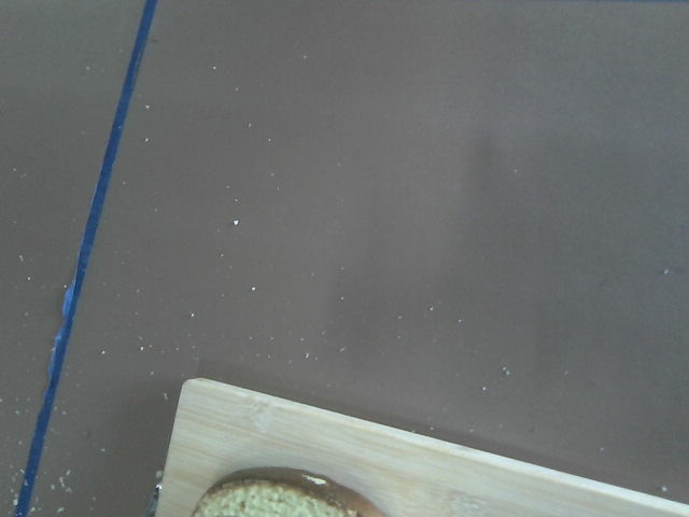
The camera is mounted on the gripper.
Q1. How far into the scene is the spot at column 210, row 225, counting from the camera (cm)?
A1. 31.2 centimeters

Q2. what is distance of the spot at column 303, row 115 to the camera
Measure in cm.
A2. 30.0 centimeters

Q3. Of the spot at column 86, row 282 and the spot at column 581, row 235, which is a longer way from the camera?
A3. the spot at column 86, row 282

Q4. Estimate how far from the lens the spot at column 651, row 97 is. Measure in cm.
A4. 24.2 centimeters

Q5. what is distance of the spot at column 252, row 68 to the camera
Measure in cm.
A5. 31.7 centimeters

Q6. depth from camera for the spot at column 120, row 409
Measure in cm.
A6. 31.4 centimeters

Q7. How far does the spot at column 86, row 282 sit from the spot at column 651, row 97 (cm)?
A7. 35.1 centimeters

